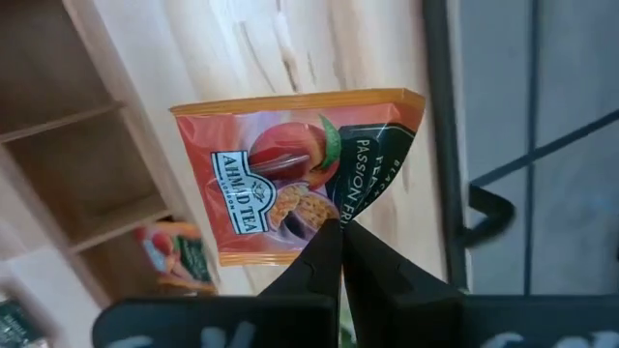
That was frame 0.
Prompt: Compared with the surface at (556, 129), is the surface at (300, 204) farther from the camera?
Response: No

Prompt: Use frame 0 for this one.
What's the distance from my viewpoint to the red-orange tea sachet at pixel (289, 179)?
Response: Approximately 99 millimeters.

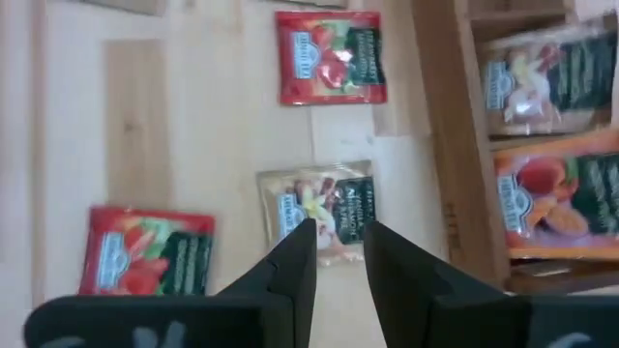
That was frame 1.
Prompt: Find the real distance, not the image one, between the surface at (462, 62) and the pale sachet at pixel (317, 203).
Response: I get 122 millimeters.

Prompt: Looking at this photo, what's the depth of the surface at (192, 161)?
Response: Roughly 202 millimeters from the viewpoint.

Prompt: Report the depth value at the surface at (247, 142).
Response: The depth is 208 millimeters.

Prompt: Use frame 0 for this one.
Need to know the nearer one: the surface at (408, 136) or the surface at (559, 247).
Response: Pretty sure it's the surface at (408, 136).

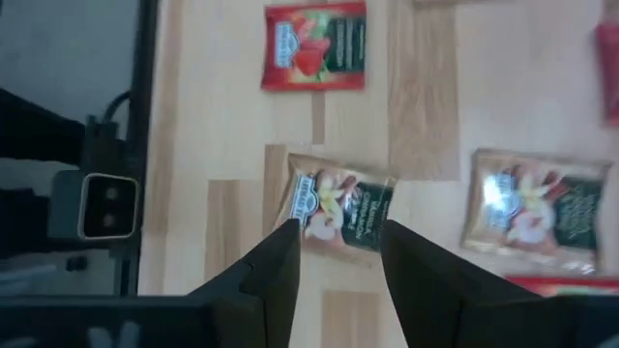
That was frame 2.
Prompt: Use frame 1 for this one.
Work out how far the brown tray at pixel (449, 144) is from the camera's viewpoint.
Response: Estimated at 205 millimeters.

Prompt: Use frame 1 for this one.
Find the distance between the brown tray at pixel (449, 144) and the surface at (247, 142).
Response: Best guess: 133 millimeters.

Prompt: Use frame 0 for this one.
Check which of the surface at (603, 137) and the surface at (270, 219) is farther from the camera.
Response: The surface at (603, 137) is more distant.

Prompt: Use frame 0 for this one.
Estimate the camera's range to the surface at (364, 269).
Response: Roughly 75 millimeters.

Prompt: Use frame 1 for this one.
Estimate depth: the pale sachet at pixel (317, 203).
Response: The pale sachet at pixel (317, 203) sits about 207 millimeters away.

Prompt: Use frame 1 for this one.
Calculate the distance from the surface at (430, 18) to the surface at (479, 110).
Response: Best guess: 74 millimeters.

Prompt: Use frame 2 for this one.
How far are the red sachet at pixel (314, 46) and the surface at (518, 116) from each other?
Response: Close to 144 millimeters.

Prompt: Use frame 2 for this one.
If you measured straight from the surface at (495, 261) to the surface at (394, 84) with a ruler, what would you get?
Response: 131 millimeters

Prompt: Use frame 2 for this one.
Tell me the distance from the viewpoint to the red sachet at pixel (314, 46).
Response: 227 millimeters.

